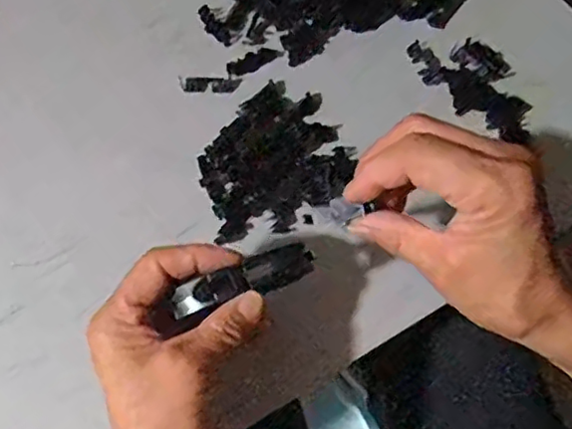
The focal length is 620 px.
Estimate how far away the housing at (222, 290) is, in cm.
31.6
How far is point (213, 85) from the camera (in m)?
0.424
